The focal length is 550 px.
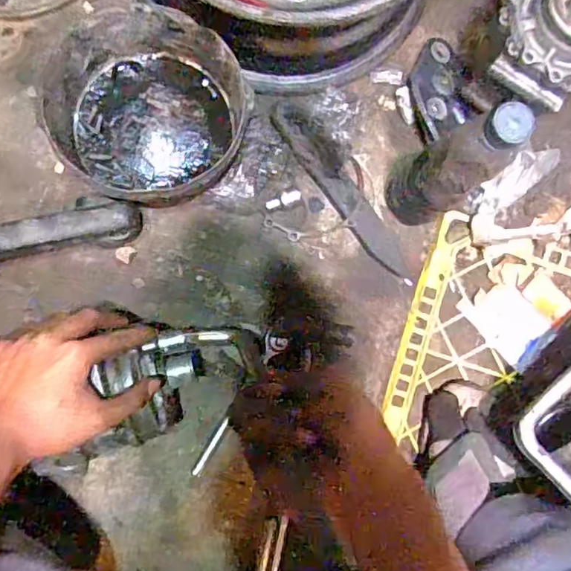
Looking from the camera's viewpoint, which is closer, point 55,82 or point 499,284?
point 55,82

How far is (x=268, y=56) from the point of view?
584mm

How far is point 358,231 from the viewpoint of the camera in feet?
2.00

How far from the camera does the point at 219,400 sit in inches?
23.48

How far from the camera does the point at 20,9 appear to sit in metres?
0.60

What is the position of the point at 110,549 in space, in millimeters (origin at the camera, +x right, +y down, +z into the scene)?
(-183, 276, 577)

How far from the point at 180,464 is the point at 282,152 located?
35.6cm

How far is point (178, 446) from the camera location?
59.0 centimetres

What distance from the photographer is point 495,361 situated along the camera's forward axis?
2.035 feet

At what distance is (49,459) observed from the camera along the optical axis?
0.46 metres

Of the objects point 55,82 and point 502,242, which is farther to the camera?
point 502,242

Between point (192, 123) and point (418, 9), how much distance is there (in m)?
0.29

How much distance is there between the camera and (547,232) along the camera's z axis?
24.72 inches

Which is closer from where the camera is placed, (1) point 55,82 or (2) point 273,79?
(1) point 55,82

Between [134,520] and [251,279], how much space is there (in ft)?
0.93

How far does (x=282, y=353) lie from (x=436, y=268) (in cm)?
19.7

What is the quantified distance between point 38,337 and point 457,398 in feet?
1.40

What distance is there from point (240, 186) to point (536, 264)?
34.5 cm

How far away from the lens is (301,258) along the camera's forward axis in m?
0.60

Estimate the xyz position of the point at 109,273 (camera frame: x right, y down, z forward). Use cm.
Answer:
(-18.8, -1.2, 59.2)

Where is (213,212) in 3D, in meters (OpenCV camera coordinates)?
(-0.079, -0.080, 0.601)
